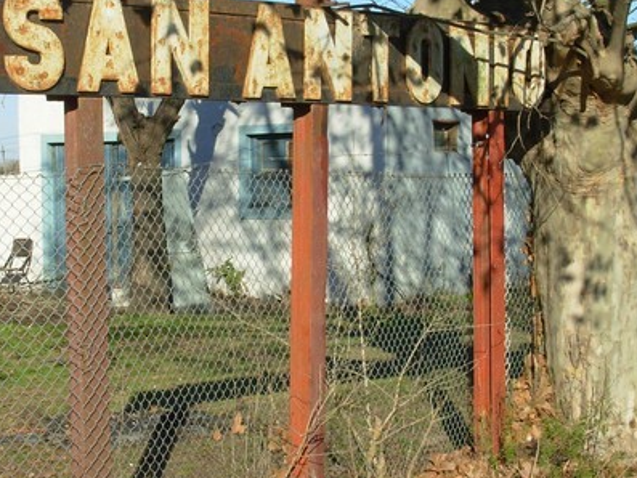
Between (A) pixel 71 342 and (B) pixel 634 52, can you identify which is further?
(B) pixel 634 52

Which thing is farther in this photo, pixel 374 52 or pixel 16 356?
pixel 16 356

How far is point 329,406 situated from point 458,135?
12.6m

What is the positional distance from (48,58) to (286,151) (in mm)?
12725

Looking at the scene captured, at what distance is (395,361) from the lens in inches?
416

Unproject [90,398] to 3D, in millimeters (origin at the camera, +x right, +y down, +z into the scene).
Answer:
(-1011, 708, 5405)

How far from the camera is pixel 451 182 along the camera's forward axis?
17451mm

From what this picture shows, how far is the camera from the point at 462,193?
55.1 ft

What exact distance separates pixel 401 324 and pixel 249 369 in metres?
1.25

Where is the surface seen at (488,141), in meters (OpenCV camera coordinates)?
(1.07, -0.61, 7.68)

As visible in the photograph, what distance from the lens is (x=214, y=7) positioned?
598cm

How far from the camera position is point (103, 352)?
5.44m

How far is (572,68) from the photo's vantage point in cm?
738

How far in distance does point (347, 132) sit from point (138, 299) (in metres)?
8.70

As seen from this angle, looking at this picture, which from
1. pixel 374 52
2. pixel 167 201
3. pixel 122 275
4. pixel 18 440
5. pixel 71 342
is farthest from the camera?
pixel 167 201

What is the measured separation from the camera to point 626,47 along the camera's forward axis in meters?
7.70

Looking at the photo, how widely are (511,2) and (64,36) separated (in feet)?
11.7

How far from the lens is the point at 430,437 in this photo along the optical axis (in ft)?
25.9

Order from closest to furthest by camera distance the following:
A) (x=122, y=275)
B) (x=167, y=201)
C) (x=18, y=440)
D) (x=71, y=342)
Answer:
(x=71, y=342) < (x=18, y=440) < (x=122, y=275) < (x=167, y=201)

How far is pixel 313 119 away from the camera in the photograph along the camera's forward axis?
6.42m

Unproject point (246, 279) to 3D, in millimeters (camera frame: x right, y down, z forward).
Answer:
(-960, 544, 16213)

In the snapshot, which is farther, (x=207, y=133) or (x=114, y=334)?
(x=207, y=133)

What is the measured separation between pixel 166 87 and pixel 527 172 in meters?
3.09
